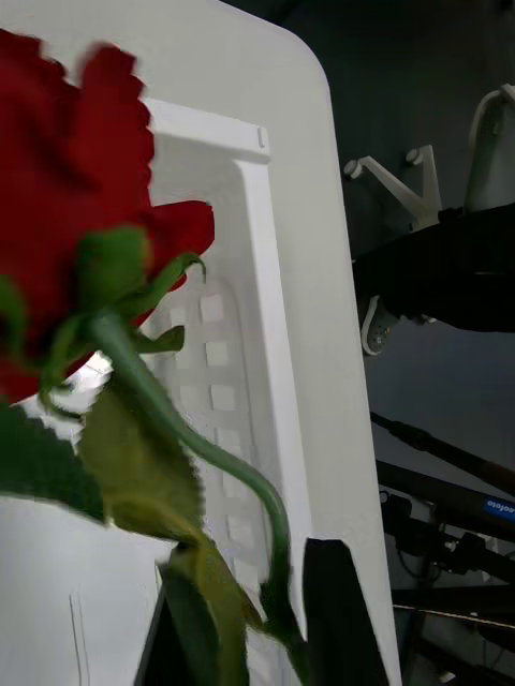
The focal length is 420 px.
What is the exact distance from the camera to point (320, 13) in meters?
1.502

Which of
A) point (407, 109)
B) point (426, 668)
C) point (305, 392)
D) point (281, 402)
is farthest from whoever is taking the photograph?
point (407, 109)

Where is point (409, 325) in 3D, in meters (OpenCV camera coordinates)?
(0.621, -0.076, 1.663)

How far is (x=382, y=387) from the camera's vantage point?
5.082 ft

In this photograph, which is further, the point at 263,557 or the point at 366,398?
the point at 366,398

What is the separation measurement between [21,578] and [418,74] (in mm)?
2234

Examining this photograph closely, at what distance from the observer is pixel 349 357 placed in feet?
1.294

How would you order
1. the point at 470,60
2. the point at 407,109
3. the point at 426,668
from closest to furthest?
1. the point at 426,668
2. the point at 407,109
3. the point at 470,60

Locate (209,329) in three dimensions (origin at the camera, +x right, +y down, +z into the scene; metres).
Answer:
(-0.023, -0.008, 0.235)

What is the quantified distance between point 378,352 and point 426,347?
0.342 metres

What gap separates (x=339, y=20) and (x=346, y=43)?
0.083m

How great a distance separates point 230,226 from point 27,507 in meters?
0.186

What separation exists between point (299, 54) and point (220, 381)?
0.334 metres

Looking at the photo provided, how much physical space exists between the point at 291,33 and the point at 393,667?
1.973 ft

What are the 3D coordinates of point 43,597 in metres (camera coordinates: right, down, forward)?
(-0.115, 0.139, 0.229)

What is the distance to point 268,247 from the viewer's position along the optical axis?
0.678ft

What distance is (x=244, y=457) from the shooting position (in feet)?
0.735

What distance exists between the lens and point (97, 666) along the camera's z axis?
0.791 feet

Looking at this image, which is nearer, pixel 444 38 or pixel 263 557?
pixel 263 557

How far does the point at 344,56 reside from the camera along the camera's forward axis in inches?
61.37

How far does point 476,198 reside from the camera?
1161mm

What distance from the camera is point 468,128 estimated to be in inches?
79.49

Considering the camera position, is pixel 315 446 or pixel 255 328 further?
pixel 315 446
